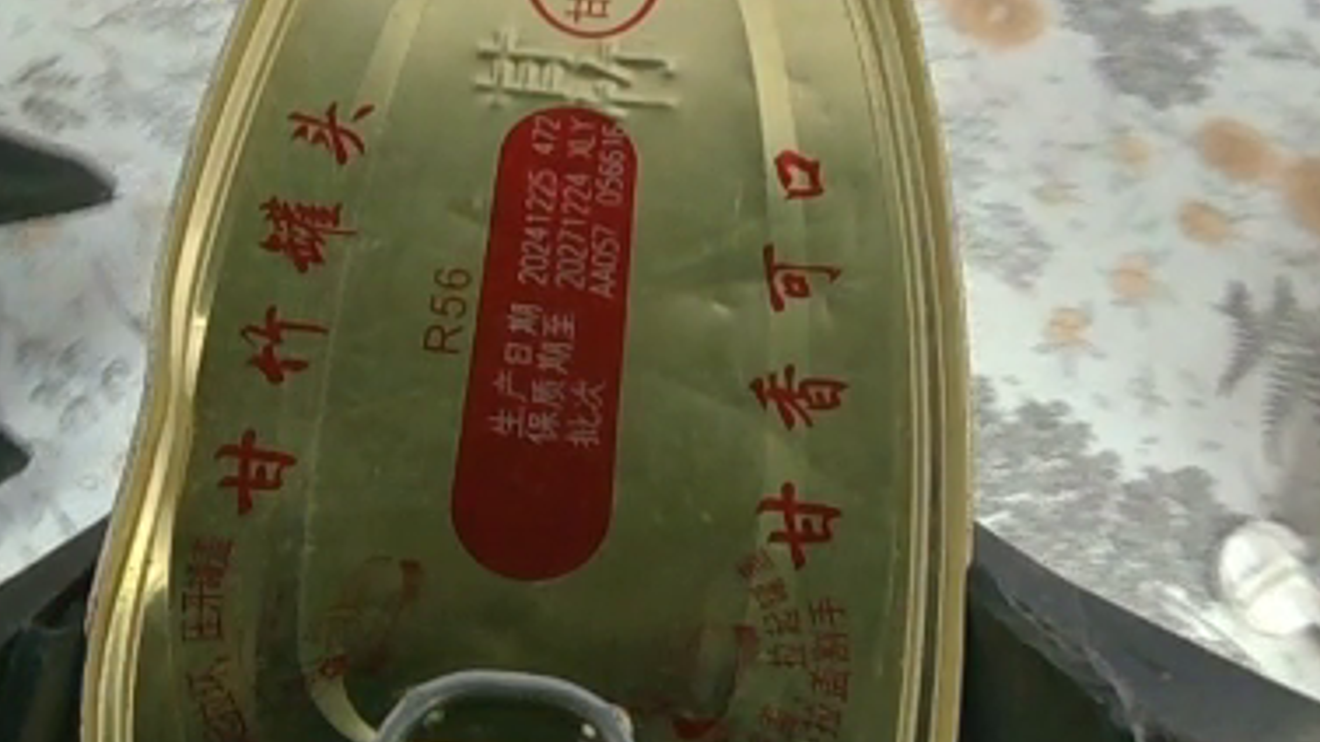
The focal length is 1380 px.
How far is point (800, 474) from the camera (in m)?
0.12
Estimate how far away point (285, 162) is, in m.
0.13
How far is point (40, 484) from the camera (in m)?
0.41
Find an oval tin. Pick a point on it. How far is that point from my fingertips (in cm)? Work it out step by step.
Where the fingertips would meet: at (538, 498), depth ≈ 14.9 cm
Oval tin: at (558, 330), depth ≈ 12.4 cm
Ahead = object depth − fingertip depth = 12.4 − 14.9 = -2.5 cm
Right of the fingertips ≈ 0.2 cm
Down from the fingertips ≈ -1.8 cm
Distance = √(ahead² + right² + down²) = √((-2.5)² + 0.2² + (-1.8)²) = 3.1 cm
